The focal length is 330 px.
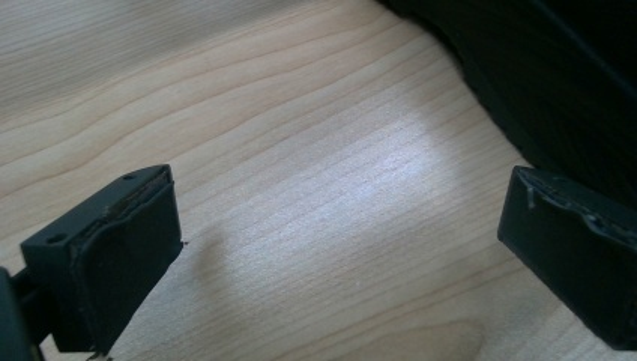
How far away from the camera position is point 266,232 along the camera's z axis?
0.363 feet

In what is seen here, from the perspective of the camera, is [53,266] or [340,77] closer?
[53,266]

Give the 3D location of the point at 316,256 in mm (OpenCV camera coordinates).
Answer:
(-1, 25, 108)

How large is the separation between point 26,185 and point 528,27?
0.18 m

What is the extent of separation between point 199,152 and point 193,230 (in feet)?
0.10

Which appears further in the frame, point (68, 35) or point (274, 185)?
point (68, 35)

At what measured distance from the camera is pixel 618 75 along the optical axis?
8.8 cm

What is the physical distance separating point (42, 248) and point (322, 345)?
7.4 cm

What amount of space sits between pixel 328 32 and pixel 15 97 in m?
0.13

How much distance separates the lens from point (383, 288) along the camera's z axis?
104 millimetres

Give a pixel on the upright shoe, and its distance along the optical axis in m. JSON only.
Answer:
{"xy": [571, 83], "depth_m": 0.098}

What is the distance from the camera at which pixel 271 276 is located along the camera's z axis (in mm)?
105

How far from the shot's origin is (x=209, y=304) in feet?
0.33

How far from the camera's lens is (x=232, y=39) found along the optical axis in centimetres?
14.6

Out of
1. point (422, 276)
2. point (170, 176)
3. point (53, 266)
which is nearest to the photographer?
point (53, 266)

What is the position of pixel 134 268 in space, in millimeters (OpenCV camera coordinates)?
(-39, 19, 69)

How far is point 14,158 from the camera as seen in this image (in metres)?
0.12

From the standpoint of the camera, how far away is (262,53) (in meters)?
0.14
